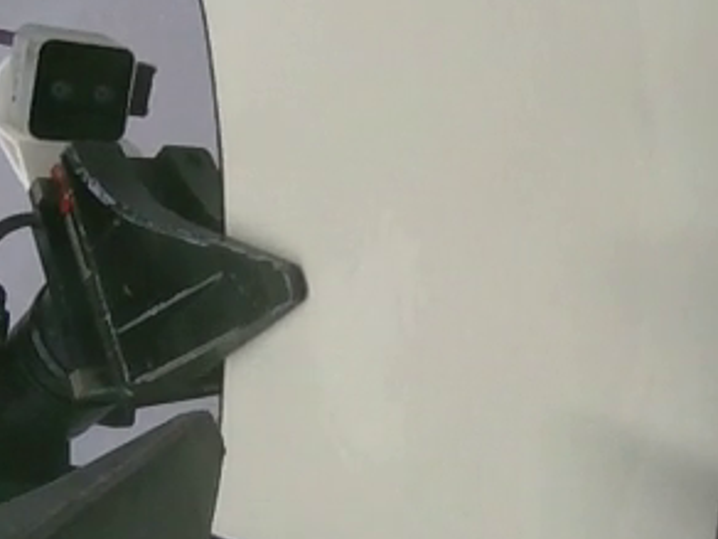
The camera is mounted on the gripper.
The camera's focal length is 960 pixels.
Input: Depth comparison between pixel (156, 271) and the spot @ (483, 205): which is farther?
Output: pixel (156, 271)
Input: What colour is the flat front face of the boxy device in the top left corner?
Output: The front face of the boxy device is black.
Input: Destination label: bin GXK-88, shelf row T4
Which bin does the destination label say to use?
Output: The label says to use bin GXK-88.
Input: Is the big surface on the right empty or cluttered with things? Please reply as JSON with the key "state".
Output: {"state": "empty"}
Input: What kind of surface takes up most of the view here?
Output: Most of the view is a plain, smooth, off-white surface.
